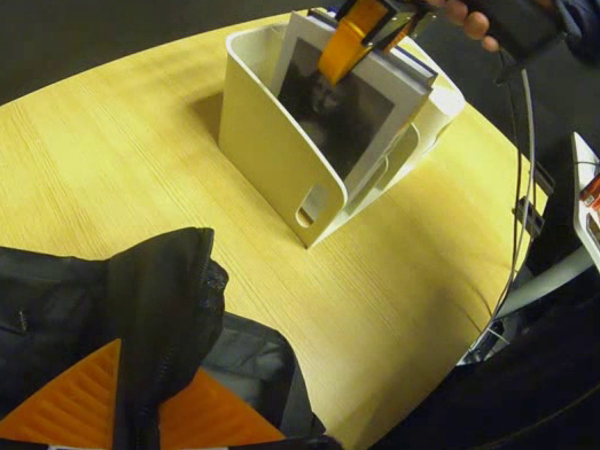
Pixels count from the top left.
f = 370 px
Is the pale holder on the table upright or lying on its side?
Upright
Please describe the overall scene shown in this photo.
A pale holder containing flat, book-like items stands on a light wooden table with a curved edge. At the top, a hand holds a black device with orange fingers against the items, while two orange fingers and black material appear at the lower left. Cables and dark surroundings are visible to the right of the table.
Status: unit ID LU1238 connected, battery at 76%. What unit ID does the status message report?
LU1238
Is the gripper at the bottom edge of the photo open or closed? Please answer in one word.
Open
How much extra depth does the wooden table at x=110, y=139 have over the spot at pixel x=328, y=365 in meters? Leave out the unit.
0.077
